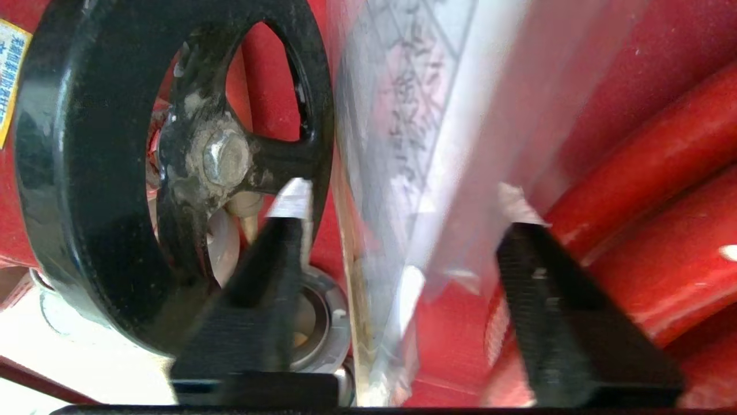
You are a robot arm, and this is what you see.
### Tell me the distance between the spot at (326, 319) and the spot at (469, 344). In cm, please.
about 16.8 cm

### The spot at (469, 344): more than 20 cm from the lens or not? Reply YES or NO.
YES

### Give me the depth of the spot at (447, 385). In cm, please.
about 45.5 cm

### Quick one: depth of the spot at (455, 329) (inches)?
about 14.6 in

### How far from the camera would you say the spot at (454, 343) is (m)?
about 0.390 m

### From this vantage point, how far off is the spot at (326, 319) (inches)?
about 12.1 in

